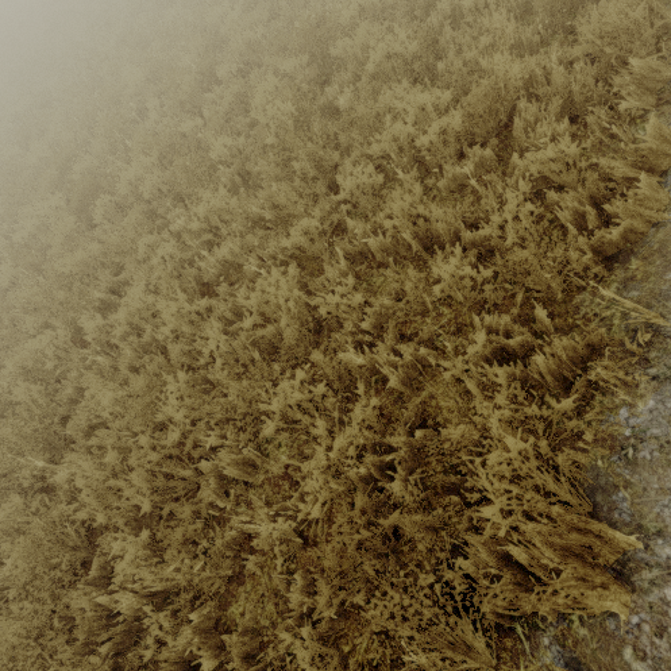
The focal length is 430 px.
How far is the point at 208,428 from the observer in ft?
13.3

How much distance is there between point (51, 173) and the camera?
8290mm

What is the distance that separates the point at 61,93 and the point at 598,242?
1520cm

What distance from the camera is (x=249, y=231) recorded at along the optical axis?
510 centimetres

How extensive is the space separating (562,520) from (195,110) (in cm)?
777

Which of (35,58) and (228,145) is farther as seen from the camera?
(35,58)

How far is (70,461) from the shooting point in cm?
463

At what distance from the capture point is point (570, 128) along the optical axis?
11.2 ft

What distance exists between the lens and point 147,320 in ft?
16.8

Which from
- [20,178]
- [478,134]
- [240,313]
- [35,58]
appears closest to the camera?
[478,134]

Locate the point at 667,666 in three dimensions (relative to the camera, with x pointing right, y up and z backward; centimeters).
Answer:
(137, -135, -186)

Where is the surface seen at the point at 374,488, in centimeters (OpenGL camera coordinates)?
(29, -109, -323)

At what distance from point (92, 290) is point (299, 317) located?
339 centimetres

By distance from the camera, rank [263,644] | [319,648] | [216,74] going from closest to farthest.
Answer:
[319,648] → [263,644] → [216,74]

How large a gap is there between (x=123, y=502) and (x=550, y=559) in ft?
10.7

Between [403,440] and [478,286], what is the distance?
130cm

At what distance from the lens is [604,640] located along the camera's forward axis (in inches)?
80.8

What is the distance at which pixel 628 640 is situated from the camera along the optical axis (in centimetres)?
198

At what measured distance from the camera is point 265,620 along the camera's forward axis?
3232 mm

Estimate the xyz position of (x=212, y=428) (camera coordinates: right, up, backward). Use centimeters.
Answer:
(-113, -84, -410)

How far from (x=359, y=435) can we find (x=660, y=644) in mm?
1748

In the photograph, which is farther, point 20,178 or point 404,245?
point 20,178

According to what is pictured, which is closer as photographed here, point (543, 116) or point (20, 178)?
point (543, 116)
